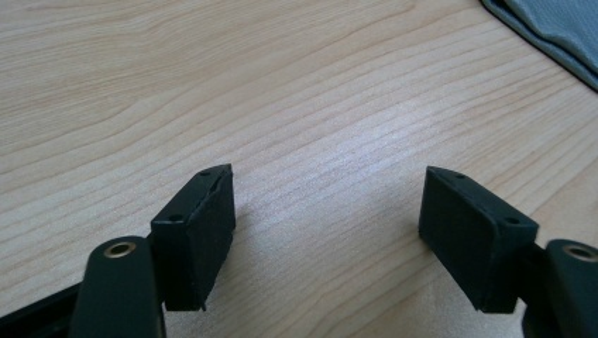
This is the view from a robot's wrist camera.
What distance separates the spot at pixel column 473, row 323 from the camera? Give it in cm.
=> about 9.1 cm
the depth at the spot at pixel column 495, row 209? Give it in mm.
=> about 66 mm
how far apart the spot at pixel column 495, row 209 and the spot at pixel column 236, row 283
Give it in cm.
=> about 7.4 cm
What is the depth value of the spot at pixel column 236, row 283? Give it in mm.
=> about 96 mm
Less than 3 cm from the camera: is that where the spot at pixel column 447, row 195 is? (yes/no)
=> no
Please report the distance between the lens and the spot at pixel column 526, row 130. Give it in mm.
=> about 127 mm
